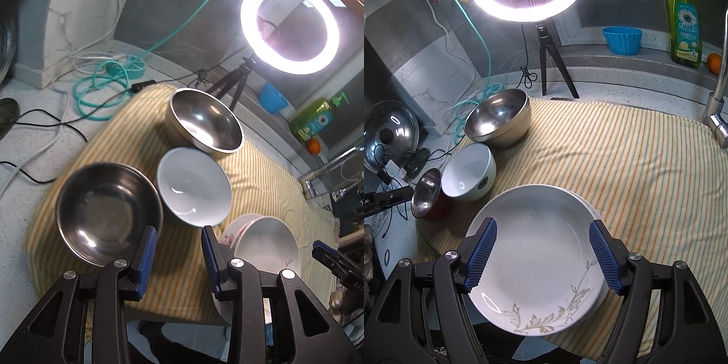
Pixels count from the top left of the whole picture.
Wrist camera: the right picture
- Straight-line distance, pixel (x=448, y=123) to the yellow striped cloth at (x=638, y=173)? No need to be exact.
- 65cm
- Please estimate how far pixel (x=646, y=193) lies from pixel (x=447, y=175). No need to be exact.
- 33cm
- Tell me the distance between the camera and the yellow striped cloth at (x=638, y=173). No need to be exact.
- 23cm
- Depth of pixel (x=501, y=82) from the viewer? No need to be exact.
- 59cm
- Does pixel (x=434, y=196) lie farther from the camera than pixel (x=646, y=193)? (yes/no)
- yes
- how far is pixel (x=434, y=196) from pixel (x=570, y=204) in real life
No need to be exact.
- 30cm
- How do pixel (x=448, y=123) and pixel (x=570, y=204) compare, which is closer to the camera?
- pixel (x=570, y=204)
